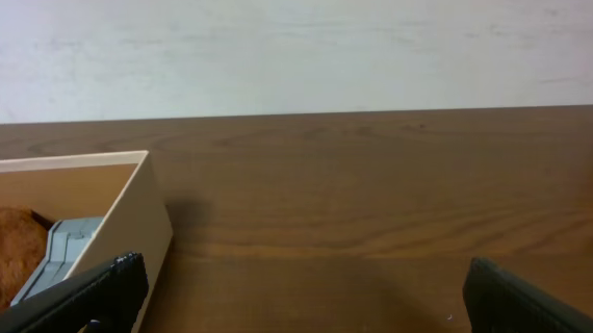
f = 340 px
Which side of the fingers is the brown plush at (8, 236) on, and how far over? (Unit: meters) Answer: Just about 0.220 meters to the left.
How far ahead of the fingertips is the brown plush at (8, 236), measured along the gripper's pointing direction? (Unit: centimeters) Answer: 13.0 centimeters from the fingertips.
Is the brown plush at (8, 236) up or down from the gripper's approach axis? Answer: You'd move down.
